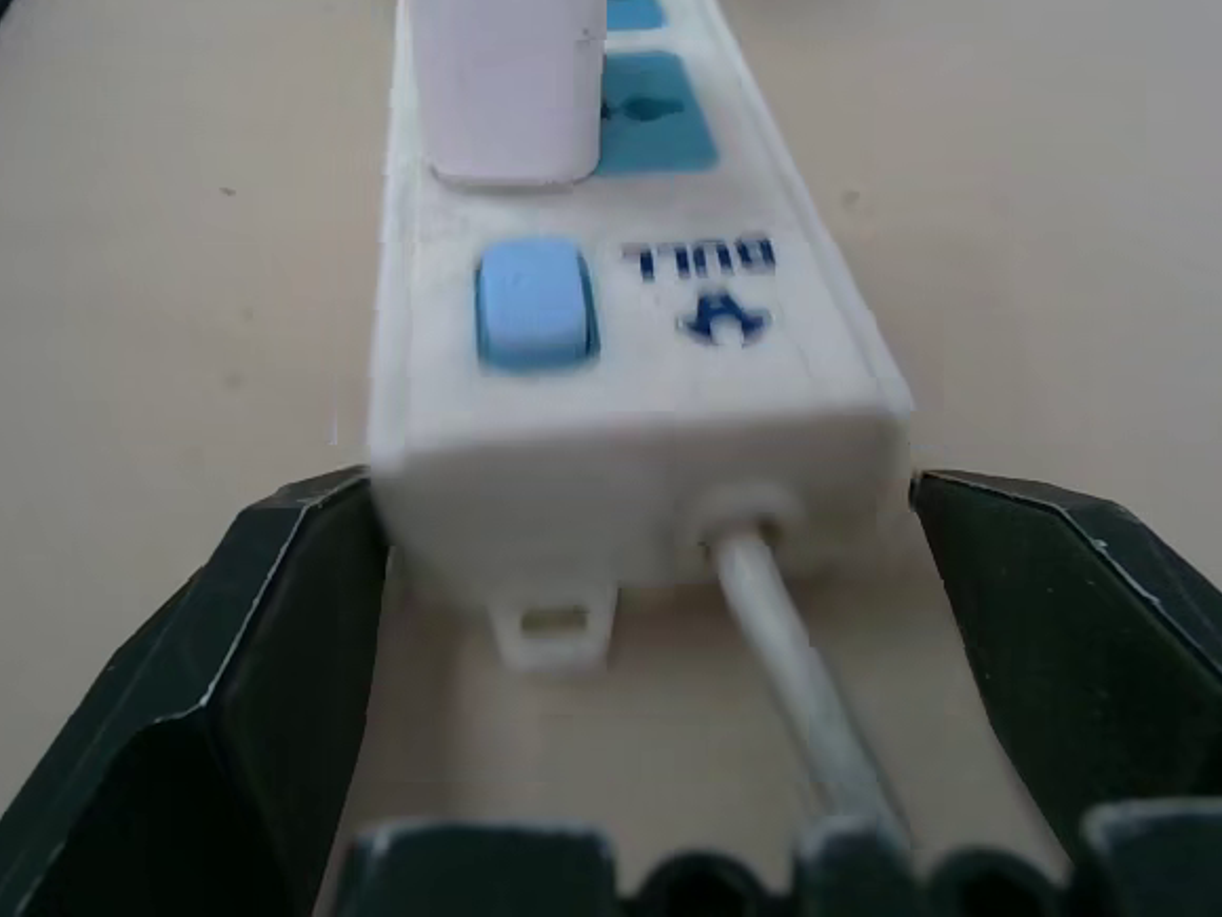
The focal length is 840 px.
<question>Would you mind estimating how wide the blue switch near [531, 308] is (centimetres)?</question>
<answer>1.3</answer>
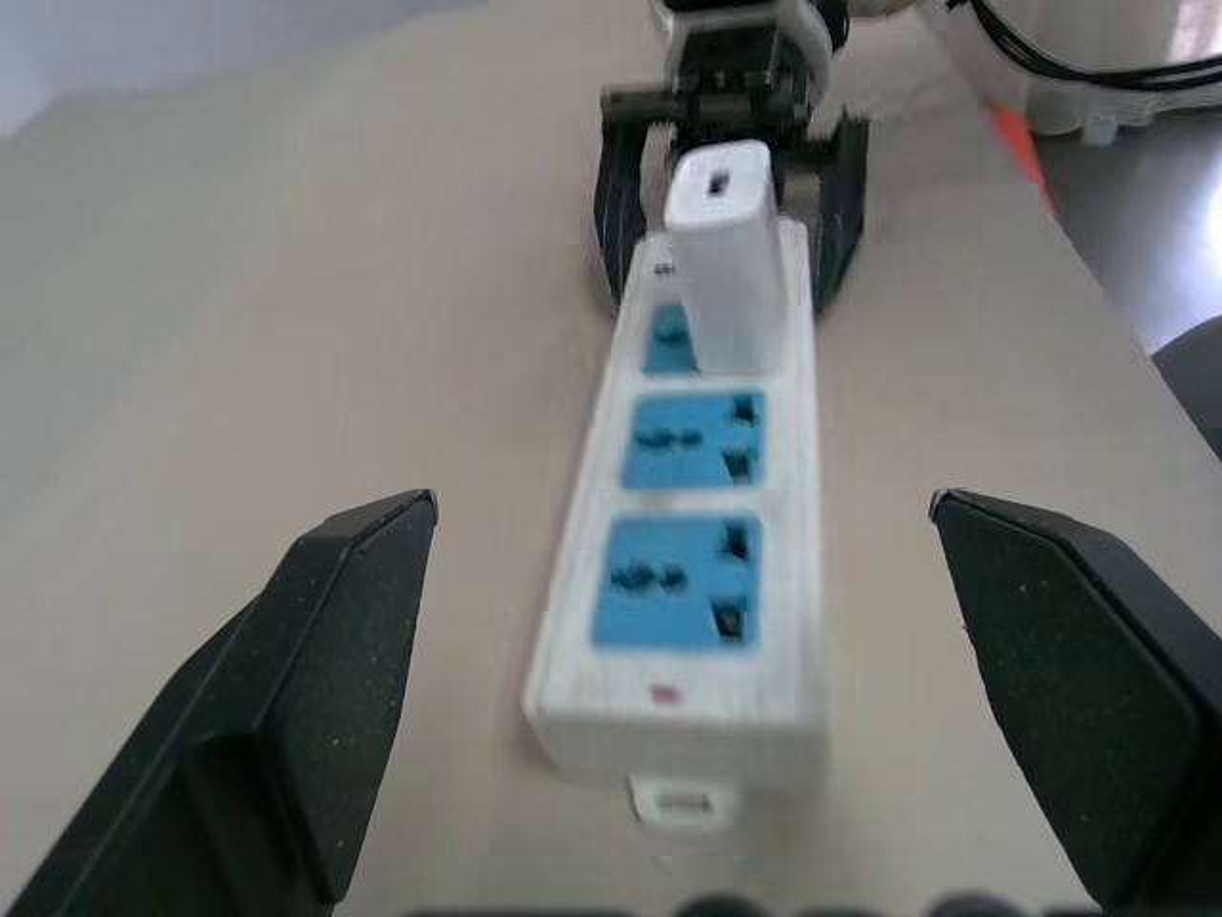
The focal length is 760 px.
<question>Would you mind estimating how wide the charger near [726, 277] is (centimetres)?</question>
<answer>2.5</answer>
